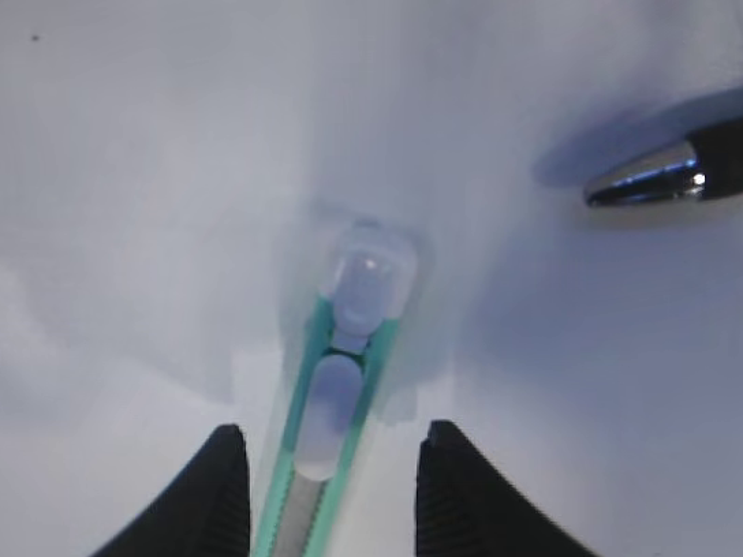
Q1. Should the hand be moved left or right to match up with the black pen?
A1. Right

